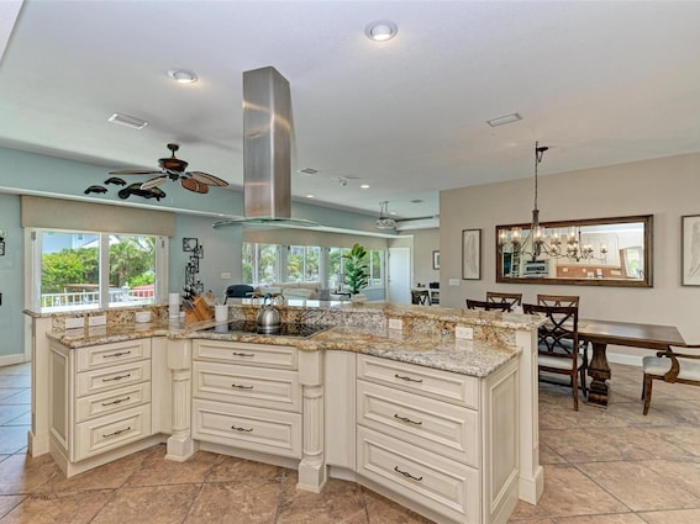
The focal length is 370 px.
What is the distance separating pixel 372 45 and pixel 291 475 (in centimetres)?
275

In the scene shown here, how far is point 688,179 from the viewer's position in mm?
4450

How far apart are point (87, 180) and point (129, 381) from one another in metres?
3.55

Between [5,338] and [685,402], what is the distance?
314 inches

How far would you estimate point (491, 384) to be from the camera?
178 cm

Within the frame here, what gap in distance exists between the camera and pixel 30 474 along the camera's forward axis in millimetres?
2390

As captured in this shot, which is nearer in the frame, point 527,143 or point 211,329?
point 211,329

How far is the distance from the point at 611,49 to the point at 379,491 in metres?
3.02

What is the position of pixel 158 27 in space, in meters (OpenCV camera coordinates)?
(-1.07, -1.32, 2.06)

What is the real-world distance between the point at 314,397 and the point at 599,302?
15.0 feet

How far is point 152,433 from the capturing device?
8.78ft

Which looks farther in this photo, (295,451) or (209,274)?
(209,274)

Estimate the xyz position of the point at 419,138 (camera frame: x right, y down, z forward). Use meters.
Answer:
(0.73, -1.30, 3.88)

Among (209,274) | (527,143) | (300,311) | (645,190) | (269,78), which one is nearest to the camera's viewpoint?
(269,78)

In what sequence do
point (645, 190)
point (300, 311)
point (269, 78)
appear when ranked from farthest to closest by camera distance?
point (645, 190)
point (300, 311)
point (269, 78)

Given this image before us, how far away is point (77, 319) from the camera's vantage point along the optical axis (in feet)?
8.94

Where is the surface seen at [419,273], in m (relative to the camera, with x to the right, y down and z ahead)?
(2.04, 0.33, 10.85)

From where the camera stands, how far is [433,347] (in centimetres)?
213

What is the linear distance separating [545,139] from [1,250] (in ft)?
22.2

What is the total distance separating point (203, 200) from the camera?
6137mm

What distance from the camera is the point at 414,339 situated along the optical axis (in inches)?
91.9

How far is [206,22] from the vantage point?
6.61 feet

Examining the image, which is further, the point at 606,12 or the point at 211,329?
the point at 211,329
